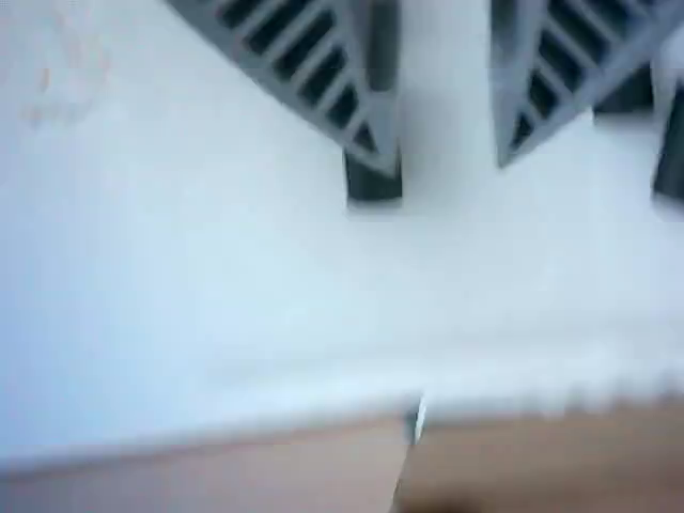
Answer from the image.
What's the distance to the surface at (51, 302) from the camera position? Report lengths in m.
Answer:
The surface at (51, 302) sits about 0.281 metres away.
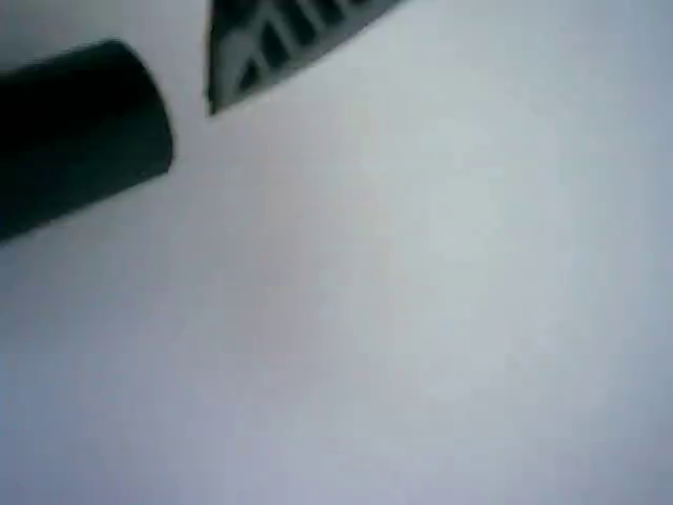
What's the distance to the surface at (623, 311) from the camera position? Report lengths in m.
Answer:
The surface at (623, 311) sits about 0.133 metres away.
